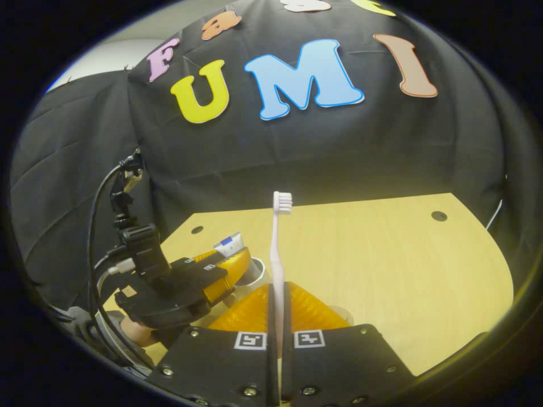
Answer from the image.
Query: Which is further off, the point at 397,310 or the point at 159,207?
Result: the point at 159,207
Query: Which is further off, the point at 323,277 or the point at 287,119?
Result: the point at 287,119
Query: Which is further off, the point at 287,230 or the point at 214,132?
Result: the point at 214,132
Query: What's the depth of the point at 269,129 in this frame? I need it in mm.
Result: about 614 millimetres
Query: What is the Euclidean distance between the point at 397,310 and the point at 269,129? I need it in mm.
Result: about 703 millimetres
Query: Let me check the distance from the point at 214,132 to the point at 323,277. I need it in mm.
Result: about 730 millimetres
